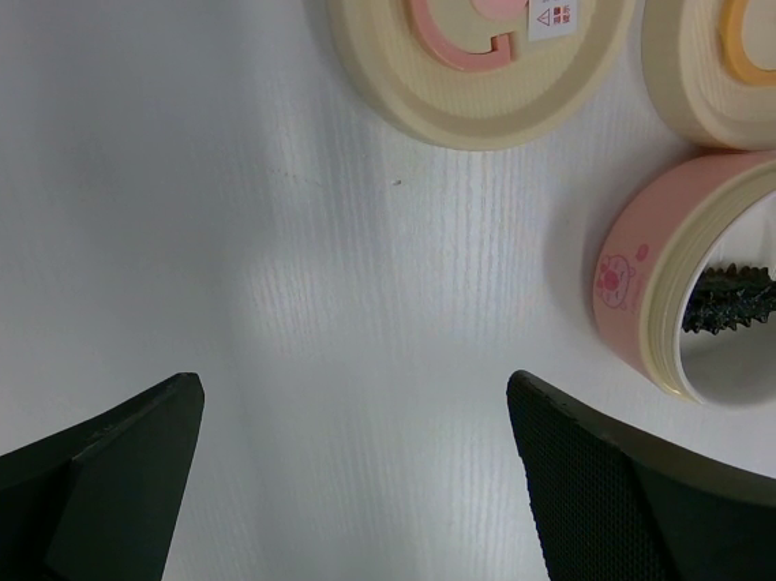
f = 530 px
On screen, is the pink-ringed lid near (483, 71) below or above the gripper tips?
above

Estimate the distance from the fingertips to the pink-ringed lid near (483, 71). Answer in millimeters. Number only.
133

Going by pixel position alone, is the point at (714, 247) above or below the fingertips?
above

